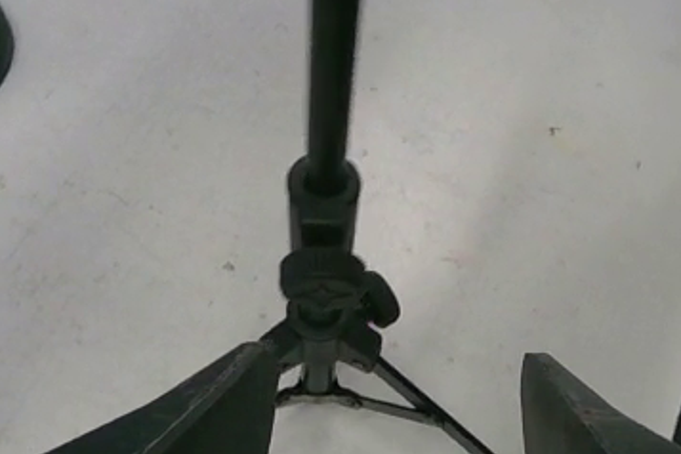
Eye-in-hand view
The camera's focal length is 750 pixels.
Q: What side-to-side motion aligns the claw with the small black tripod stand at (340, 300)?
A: 1.7 centimetres left
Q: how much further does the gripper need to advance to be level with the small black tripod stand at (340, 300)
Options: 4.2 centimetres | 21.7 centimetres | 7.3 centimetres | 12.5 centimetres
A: 4.2 centimetres
